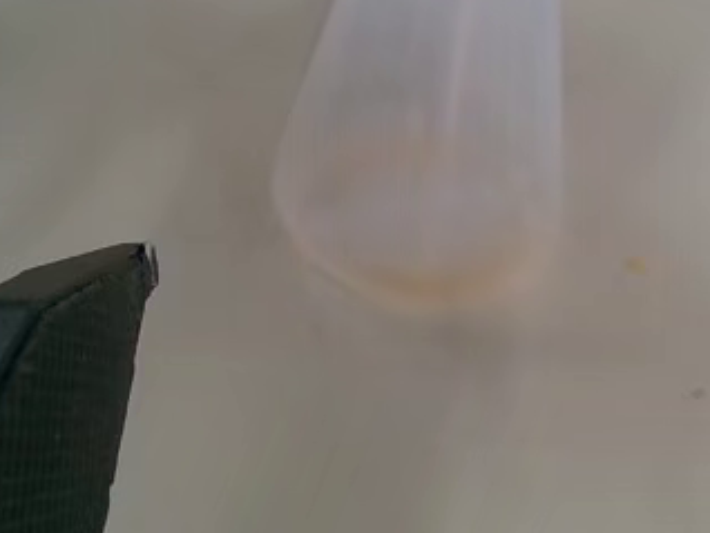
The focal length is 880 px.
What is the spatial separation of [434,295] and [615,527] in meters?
0.080

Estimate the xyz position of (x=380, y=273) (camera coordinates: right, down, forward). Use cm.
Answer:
(0.8, 0.2, 25.5)

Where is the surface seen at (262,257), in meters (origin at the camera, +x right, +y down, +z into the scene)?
(-0.026, -0.003, 0.254)

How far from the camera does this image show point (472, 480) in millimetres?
211

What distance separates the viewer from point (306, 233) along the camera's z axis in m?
0.262

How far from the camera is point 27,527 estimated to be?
71 mm

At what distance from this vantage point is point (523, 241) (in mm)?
269

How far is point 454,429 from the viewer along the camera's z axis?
8.70 inches

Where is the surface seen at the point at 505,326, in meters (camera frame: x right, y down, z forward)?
(0.042, 0.017, 0.246)

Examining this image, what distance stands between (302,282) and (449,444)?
63mm

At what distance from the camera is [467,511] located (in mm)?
206

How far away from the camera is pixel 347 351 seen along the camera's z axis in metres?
0.235

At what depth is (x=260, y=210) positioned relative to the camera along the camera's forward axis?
0.266m

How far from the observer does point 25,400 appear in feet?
0.232

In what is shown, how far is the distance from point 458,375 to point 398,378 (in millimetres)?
16
